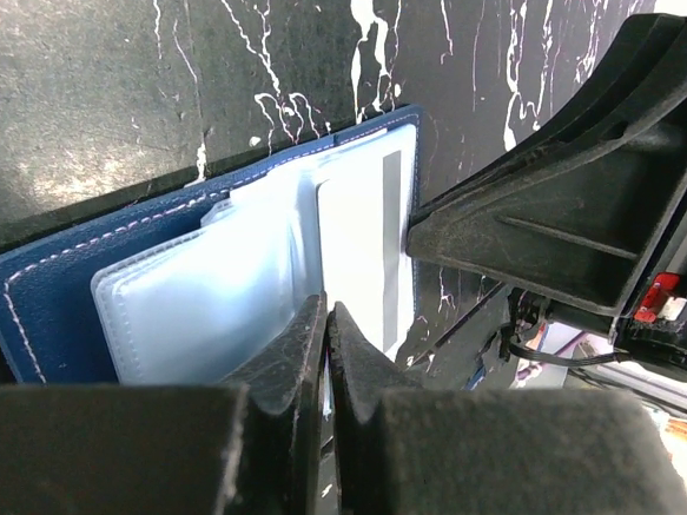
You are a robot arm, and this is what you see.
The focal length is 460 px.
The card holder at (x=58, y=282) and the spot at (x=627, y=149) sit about seventeen centimetres from each other.
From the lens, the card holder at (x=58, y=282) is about nine centimetres away.
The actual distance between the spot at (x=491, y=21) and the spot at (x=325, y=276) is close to sixteen centimetres.
